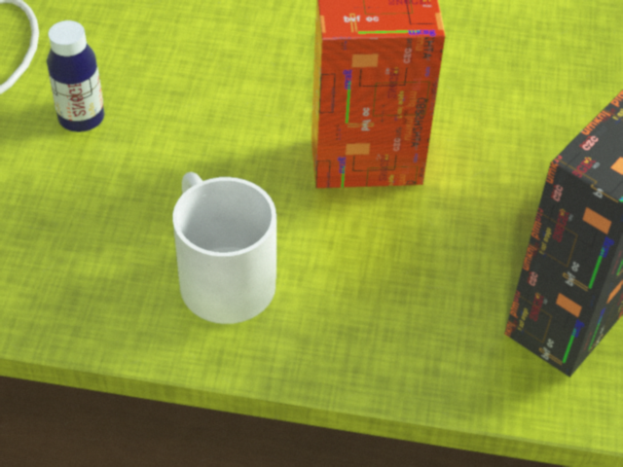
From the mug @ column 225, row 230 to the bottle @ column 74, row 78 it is 19.5 centimeters.
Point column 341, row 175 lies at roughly 102.7 centimeters from the camera.
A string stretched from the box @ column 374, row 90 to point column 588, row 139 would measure 20.9 centimeters.
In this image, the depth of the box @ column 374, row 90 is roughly 95.0 centimeters.
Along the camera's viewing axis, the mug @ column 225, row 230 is 97.2 centimeters out.
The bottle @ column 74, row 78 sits 102.3 centimeters from the camera.
